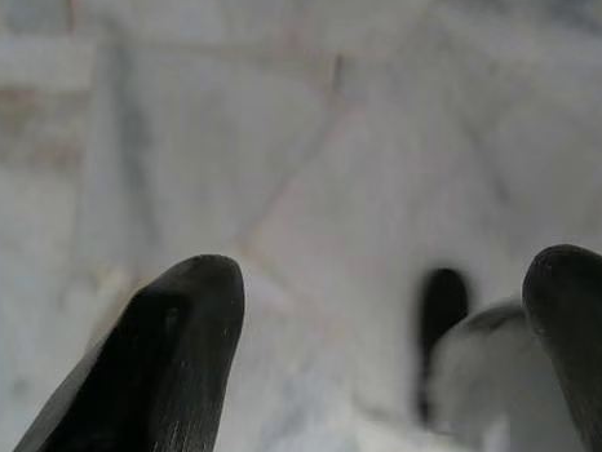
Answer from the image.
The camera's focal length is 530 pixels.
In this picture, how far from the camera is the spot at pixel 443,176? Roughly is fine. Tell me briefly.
Looks like 65 cm.
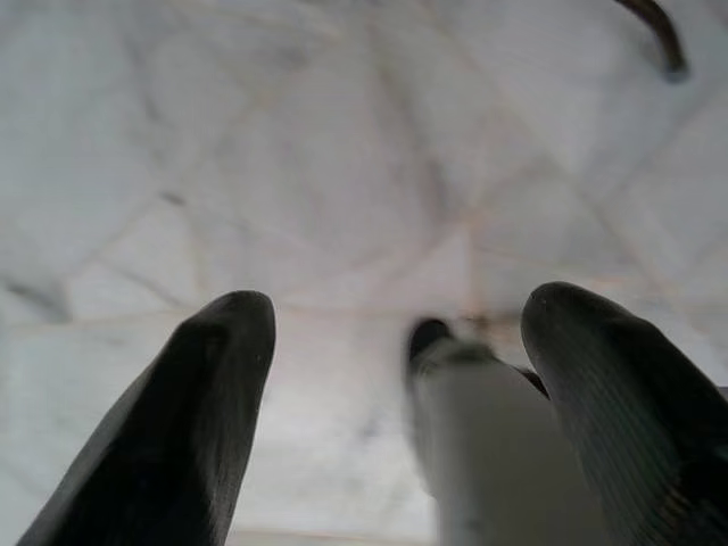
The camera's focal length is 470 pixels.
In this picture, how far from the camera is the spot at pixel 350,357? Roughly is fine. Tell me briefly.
Looks like 63 cm.
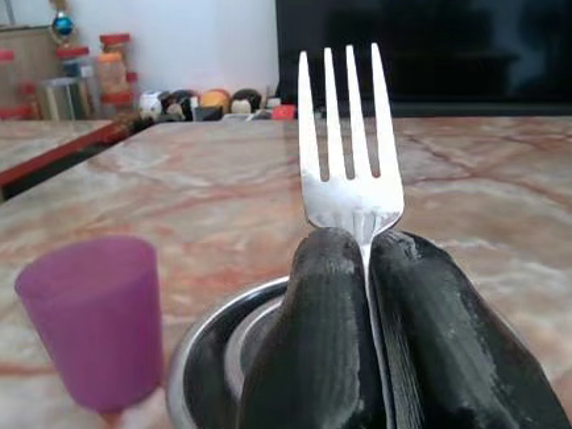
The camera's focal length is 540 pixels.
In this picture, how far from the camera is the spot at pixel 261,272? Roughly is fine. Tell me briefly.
Looks like 43 cm.
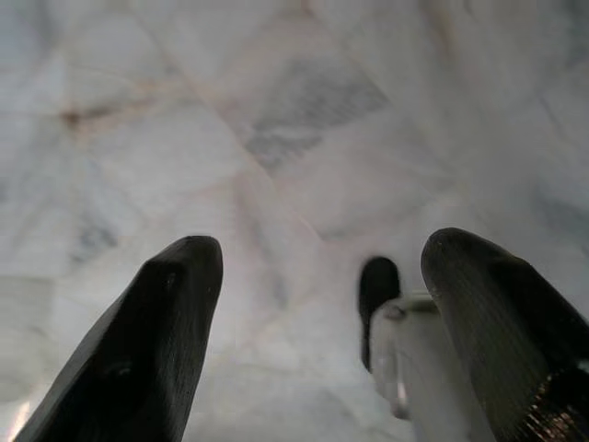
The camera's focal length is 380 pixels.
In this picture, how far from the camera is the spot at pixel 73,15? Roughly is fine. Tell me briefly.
Looks like 82 cm.
